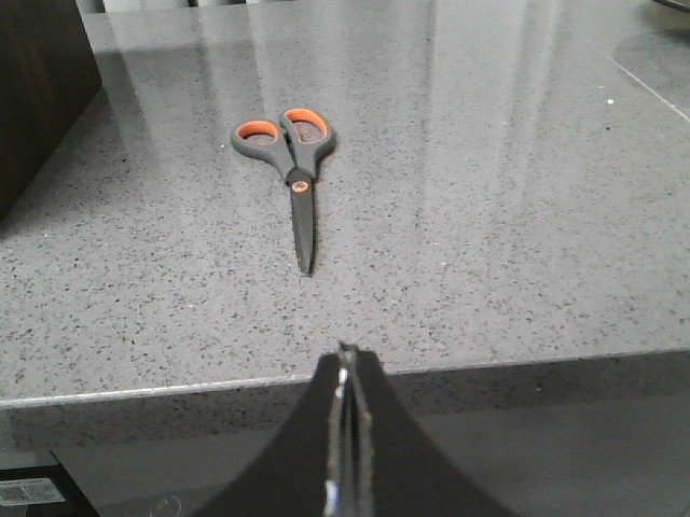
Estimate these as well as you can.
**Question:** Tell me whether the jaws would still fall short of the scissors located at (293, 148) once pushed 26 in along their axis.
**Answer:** no

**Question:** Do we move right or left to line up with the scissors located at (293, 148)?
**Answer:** left

